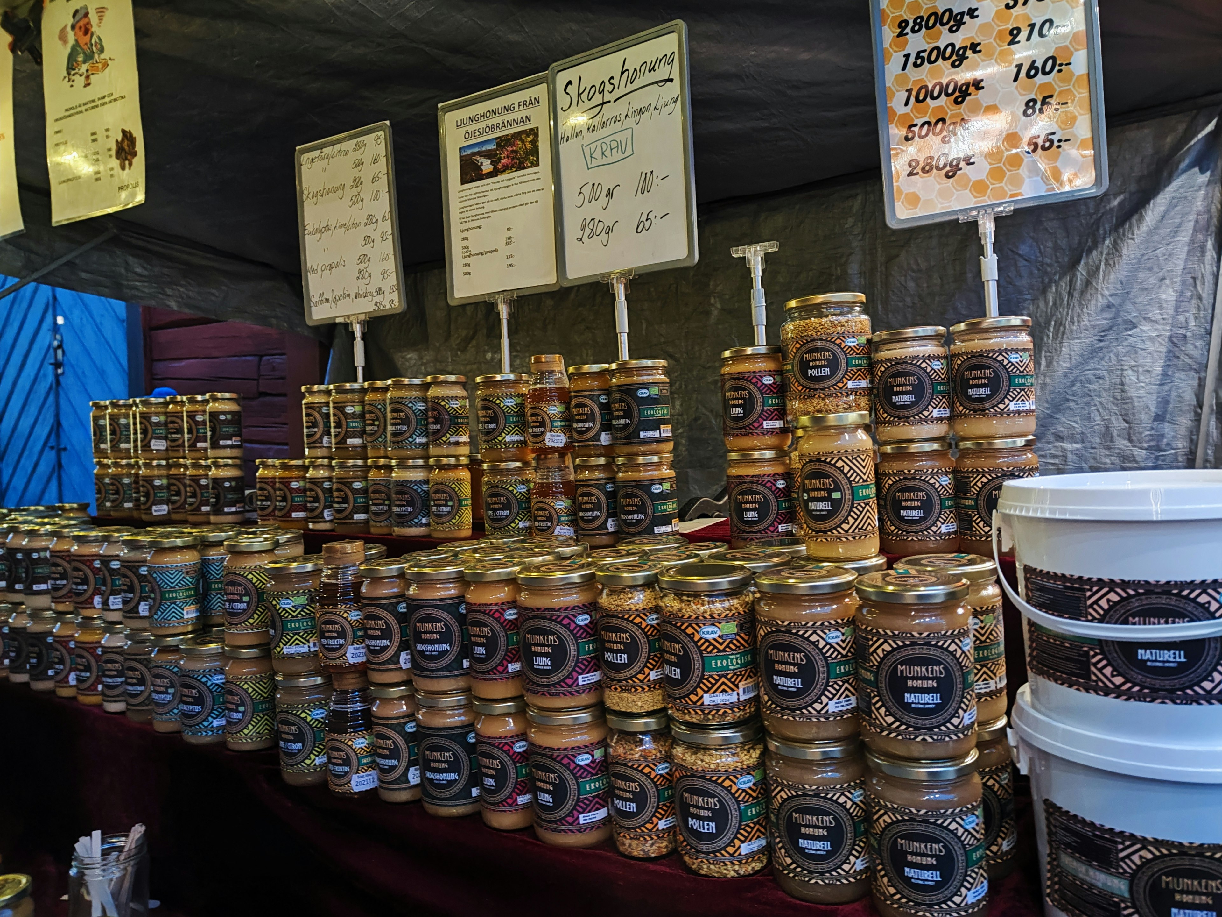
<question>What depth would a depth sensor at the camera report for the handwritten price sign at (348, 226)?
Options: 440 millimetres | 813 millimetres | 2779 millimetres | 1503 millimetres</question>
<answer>1503 millimetres</answer>
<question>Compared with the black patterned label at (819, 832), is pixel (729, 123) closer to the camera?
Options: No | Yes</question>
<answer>No</answer>
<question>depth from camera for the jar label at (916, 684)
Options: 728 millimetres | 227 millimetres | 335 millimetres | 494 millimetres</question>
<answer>728 millimetres</answer>
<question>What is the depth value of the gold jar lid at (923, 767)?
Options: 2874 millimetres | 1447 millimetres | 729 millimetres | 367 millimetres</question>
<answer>729 millimetres</answer>
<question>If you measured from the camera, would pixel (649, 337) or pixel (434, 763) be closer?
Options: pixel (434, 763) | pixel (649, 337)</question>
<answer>pixel (434, 763)</answer>
